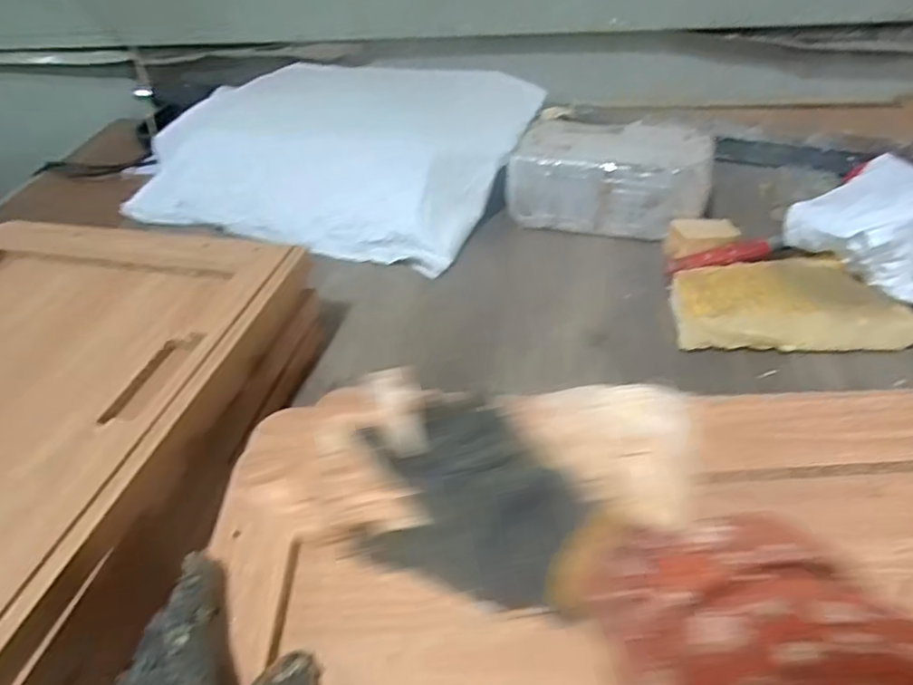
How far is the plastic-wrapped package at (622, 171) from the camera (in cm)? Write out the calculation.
Edges: (506, 167), (711, 187)
Actual span ≈ 25.4 cm
Span in pixels = √((711 - 506)² + (187 - 167)²) = 206 px
Focal length ≈ 620 px
Distance from the camera = focal length · actual span / span in pixels = 620 · 25.4 / 206 = 76.4 cm
